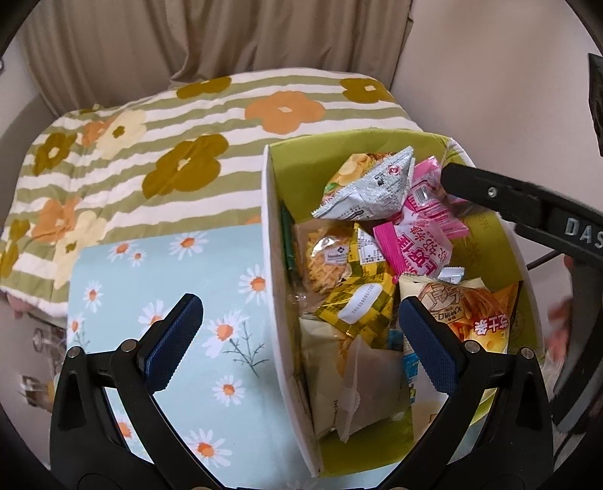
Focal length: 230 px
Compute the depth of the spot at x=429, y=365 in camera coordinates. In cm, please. Depth: 7.4 cm.
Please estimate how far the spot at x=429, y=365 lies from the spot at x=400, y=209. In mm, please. Close to 181 mm.
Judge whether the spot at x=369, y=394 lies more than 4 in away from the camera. Yes.
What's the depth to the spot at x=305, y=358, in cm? Looks like 17.8 cm.
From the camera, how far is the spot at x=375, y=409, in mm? The spot at x=375, y=409 sits about 135 mm away.
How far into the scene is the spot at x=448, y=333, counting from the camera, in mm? About 76 mm.
